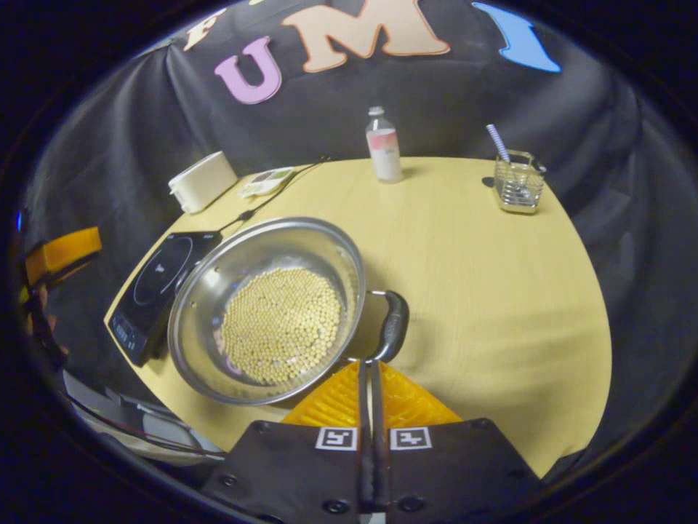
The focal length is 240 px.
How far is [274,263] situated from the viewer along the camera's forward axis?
33.2 centimetres

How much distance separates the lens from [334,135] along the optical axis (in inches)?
23.63

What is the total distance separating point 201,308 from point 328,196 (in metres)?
0.37

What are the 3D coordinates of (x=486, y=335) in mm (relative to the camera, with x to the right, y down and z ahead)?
(151, 91, 212)

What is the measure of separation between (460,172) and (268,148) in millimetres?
633

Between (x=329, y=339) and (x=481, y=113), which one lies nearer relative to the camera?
(x=329, y=339)

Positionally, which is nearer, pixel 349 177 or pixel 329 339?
pixel 329 339

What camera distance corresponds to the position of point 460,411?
0.533 ft

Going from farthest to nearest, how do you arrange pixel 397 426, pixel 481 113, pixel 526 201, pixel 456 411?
pixel 481 113, pixel 526 201, pixel 456 411, pixel 397 426

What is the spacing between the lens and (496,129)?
1.308 feet

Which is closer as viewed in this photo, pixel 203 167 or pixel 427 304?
pixel 427 304

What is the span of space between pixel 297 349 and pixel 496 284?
0.850 feet

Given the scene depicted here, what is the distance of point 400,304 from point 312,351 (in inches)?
4.83

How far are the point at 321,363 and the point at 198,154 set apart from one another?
3.570 ft

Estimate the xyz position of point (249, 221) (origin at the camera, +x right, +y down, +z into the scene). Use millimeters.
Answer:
(-242, -111, 521)

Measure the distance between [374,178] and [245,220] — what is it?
1.097 ft

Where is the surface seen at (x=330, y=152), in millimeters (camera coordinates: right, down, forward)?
(-64, -389, 656)

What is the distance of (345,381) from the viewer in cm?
11.1

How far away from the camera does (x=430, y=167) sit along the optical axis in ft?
1.66

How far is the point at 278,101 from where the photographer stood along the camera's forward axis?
1.741 ft

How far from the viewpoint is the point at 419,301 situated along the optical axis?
26.8 centimetres

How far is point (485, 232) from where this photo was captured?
31.7 centimetres

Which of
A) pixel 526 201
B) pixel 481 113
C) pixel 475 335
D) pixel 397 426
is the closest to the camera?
pixel 397 426
